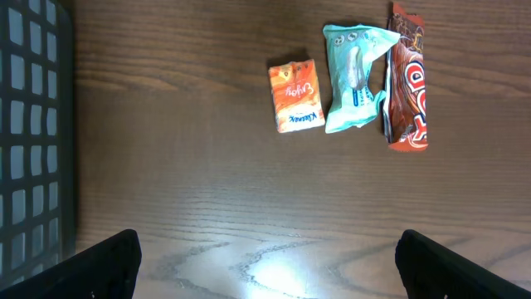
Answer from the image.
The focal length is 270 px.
Input: How far off is the teal wrapper at 360,42 from the fingertips in each gripper direction in centimetres? Return JSON. Use signs: + is left and up and forward.
Output: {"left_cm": -9.8, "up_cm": 4.9, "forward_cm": 23.5}
Input: Please say distance from gripper finger tip until the small orange packet at 292,75. (Unit: centimetres) Return JSON.
Output: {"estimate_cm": 23.2}
